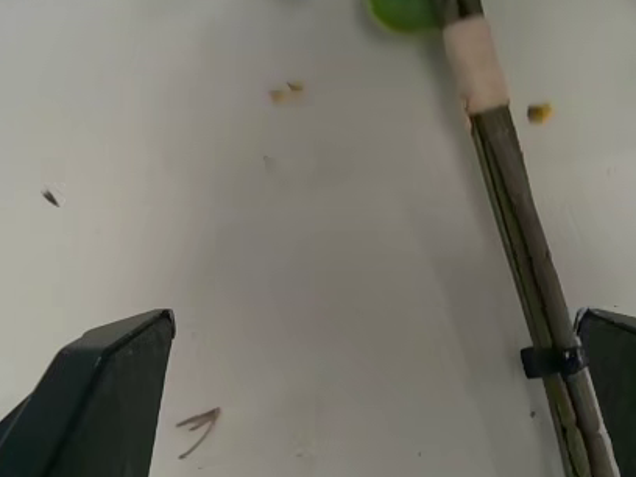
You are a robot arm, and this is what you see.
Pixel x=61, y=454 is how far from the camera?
6.2 centimeters
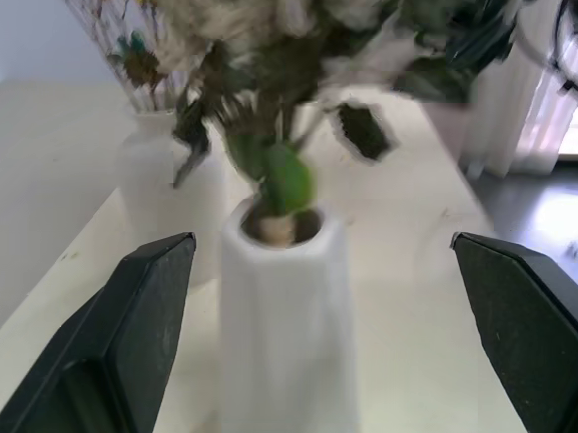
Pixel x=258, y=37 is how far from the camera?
11.2 centimeters
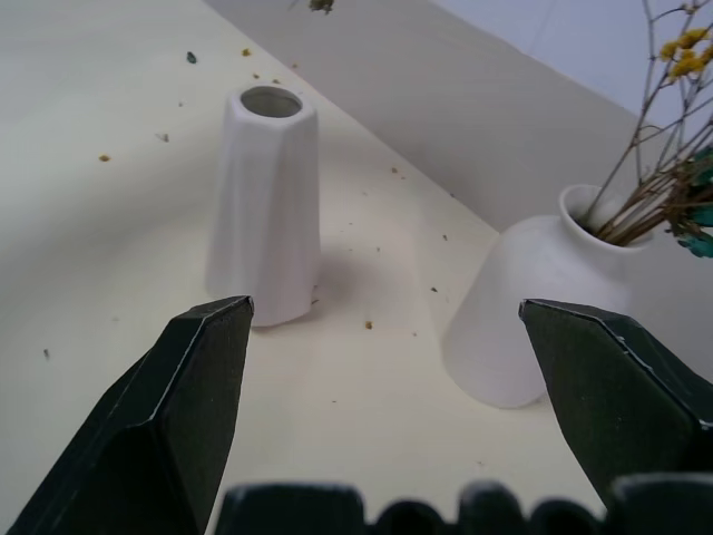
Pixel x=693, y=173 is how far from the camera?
18.4 centimeters
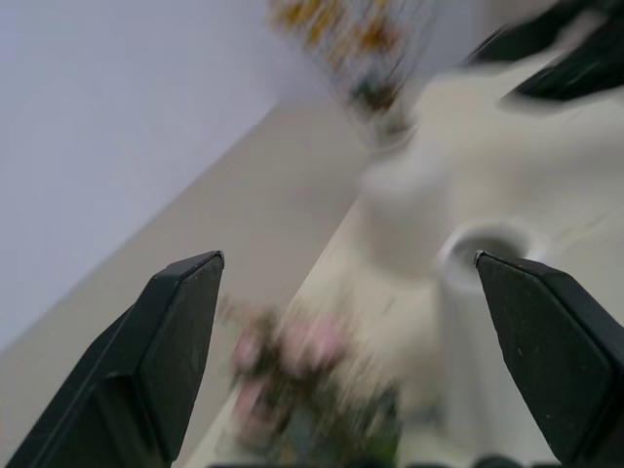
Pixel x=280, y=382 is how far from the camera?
25.8 centimeters
